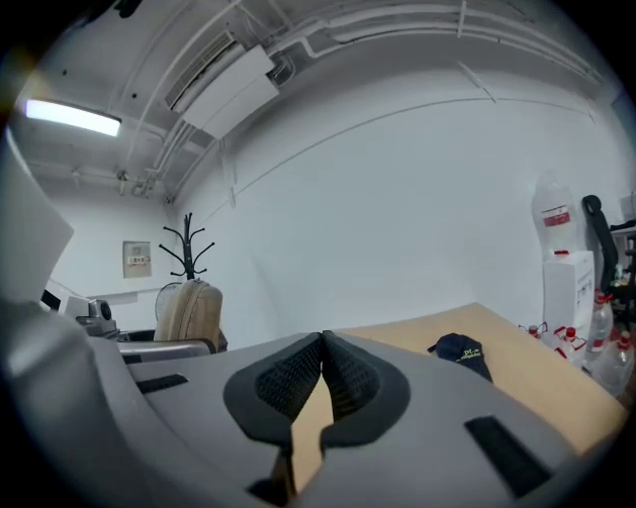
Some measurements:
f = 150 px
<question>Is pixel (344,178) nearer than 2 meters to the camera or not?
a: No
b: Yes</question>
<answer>b</answer>
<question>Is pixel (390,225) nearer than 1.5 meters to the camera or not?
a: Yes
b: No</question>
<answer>a</answer>
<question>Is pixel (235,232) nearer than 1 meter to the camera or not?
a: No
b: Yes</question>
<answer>a</answer>
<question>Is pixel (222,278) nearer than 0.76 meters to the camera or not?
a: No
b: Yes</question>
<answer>a</answer>
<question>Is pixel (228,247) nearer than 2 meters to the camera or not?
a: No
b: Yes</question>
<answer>b</answer>
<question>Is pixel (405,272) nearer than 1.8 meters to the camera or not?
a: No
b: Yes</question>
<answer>b</answer>
